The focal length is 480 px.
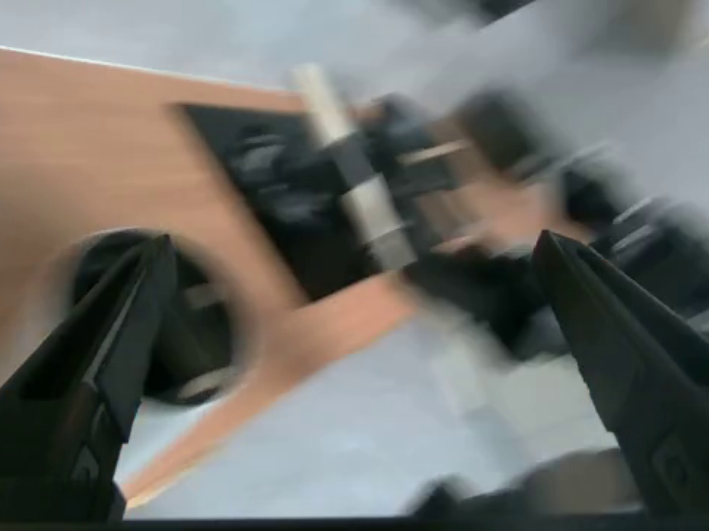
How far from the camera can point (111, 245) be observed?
308mm

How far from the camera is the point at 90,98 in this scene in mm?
589

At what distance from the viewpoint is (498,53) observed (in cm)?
157.5

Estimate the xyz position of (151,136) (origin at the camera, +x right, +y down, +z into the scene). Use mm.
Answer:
(-278, -177, 637)

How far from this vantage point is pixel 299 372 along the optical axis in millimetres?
611

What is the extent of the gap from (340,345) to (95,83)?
491 mm

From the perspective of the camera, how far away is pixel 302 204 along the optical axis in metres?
0.823

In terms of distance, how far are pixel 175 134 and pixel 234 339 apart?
0.460m

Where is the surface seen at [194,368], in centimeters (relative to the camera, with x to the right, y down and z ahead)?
(-10.1, 6.4, 29.4)

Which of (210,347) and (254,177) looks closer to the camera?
(210,347)

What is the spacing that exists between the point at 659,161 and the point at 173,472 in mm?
1916

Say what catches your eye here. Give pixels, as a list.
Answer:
- holder (167, 332)

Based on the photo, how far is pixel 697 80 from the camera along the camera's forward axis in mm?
1638

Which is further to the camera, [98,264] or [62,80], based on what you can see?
[62,80]

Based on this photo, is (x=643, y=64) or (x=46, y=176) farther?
(x=643, y=64)

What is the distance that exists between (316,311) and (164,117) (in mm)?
361

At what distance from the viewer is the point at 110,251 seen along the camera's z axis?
30.7 cm

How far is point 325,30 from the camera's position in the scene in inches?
38.20
